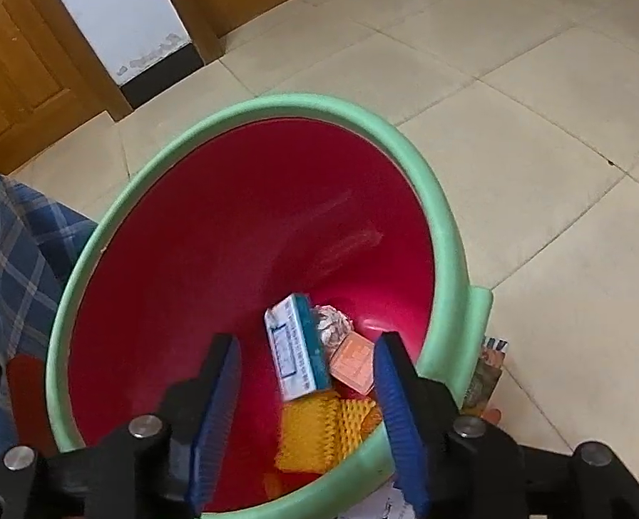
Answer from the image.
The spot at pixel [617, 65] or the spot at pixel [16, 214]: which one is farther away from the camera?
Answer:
spot at pixel [617, 65]
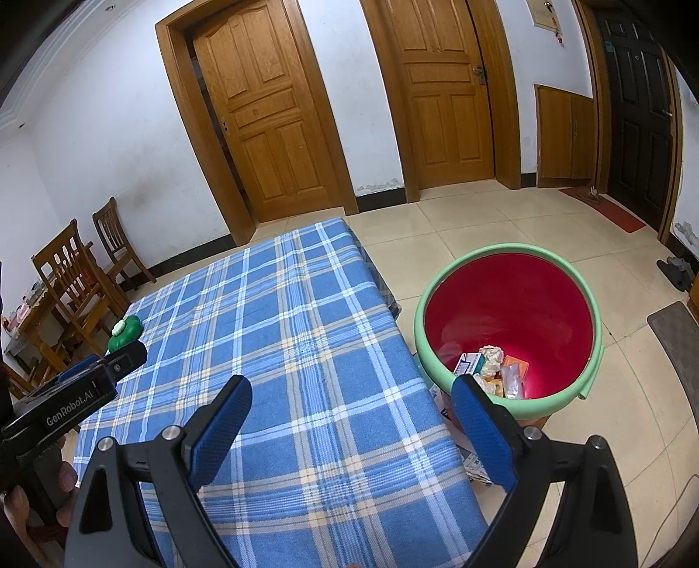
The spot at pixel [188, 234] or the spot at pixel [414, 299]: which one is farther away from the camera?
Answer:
spot at pixel [188, 234]
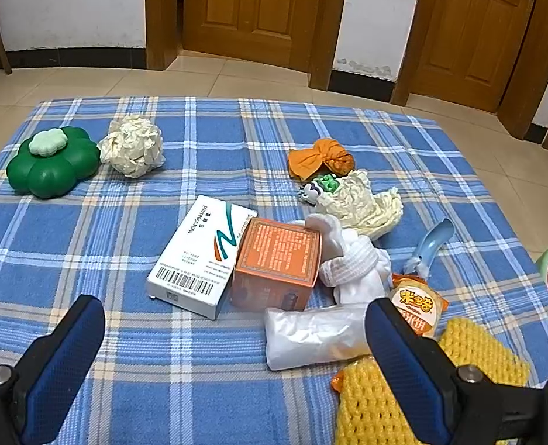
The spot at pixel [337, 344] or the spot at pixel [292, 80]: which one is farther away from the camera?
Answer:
spot at pixel [292, 80]
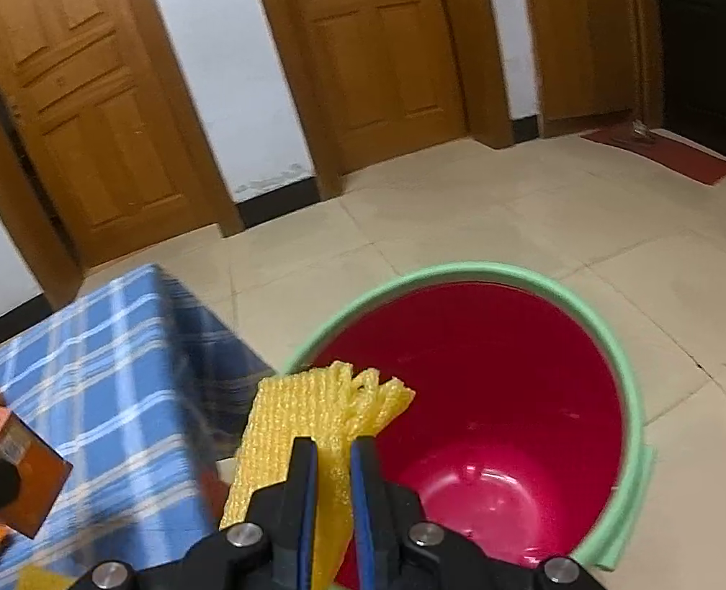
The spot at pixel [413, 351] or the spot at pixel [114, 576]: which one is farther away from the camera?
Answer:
spot at pixel [413, 351]
